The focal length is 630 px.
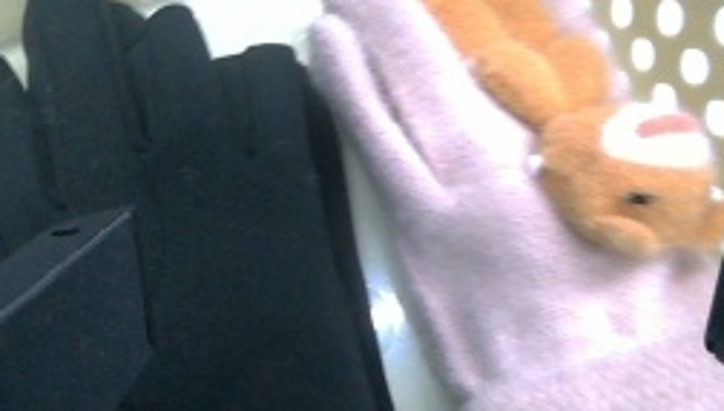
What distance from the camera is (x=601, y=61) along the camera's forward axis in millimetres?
171

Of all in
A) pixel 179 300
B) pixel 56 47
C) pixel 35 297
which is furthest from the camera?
pixel 56 47

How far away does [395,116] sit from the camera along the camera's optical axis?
17.3 centimetres

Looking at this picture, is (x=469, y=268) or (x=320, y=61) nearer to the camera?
(x=469, y=268)

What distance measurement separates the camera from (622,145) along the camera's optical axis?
5.37 inches

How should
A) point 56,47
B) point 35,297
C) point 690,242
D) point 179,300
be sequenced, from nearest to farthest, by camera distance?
point 35,297, point 690,242, point 179,300, point 56,47

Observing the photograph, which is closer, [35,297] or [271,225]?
[35,297]

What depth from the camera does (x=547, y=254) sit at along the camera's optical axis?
0.471 feet

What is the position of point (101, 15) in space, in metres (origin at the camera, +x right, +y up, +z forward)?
(-0.078, 0.057, 0.196)

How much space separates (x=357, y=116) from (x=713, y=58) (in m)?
0.089

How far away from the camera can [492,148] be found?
0.512 ft

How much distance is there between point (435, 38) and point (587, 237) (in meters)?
0.072

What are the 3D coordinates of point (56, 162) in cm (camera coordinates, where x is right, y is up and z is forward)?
(-8.6, 1.2, 18.1)

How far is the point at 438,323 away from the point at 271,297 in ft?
0.143

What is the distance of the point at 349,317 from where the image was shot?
160mm

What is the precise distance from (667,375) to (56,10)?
199mm

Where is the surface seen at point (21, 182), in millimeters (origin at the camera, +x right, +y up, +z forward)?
(-96, 6, 181)

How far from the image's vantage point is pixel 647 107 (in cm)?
14.2

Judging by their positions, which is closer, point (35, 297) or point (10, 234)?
point (35, 297)

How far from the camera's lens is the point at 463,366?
154 millimetres

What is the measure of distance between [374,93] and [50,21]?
0.104 m

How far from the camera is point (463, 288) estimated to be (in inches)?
6.11
